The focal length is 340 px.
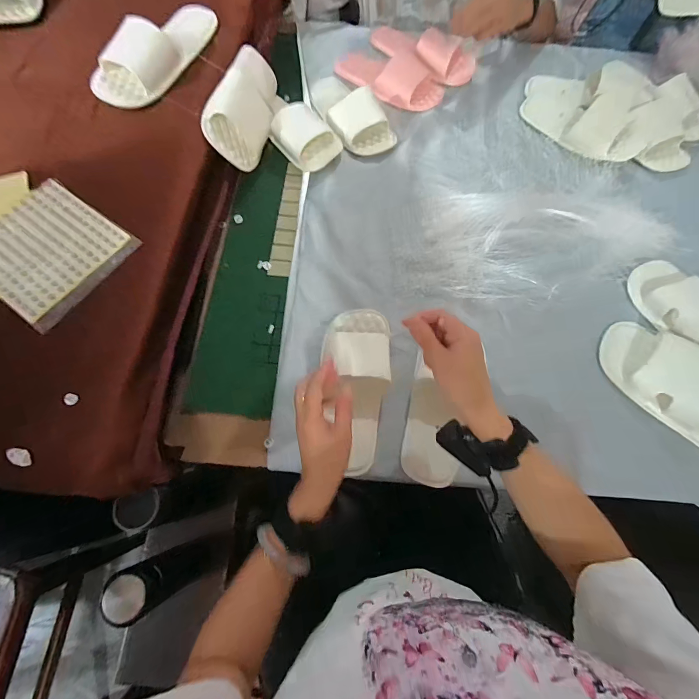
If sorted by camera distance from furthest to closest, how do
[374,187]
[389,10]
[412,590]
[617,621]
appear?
[389,10]
[374,187]
[412,590]
[617,621]

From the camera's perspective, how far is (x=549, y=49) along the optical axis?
33.03 inches

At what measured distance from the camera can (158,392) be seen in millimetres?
418

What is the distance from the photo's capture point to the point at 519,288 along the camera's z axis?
1.734ft

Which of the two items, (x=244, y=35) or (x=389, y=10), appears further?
(x=389, y=10)

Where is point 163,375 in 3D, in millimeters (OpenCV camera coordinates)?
(-237, 33, 427)

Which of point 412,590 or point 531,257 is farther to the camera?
point 531,257

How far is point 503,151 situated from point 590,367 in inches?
17.25

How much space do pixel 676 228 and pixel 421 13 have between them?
0.817 m

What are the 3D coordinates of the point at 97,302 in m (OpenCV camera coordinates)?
(-0.324, -0.060, 0.433)

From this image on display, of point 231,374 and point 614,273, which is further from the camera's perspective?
point 614,273

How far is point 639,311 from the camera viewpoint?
0.540 meters

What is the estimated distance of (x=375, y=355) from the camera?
45.7 cm

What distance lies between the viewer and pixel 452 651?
0.239 m

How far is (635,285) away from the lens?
0.547 meters

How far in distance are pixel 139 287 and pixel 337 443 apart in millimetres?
340

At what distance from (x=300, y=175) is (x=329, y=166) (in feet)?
0.187

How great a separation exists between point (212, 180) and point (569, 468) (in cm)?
68.2

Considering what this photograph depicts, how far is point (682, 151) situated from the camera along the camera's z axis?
65.7cm

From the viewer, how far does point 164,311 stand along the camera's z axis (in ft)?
1.475

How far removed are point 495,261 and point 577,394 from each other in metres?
0.235

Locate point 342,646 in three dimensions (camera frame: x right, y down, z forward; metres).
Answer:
(-0.005, 0.225, 0.256)

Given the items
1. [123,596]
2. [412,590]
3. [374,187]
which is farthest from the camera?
[374,187]
